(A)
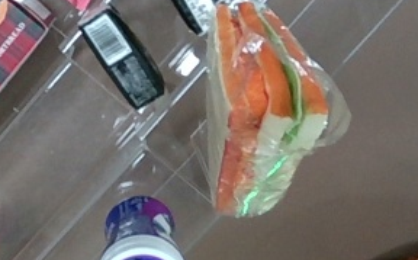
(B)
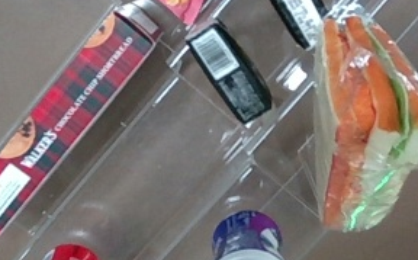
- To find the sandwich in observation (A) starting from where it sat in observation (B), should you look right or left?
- left
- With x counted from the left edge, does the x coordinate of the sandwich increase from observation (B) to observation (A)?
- no
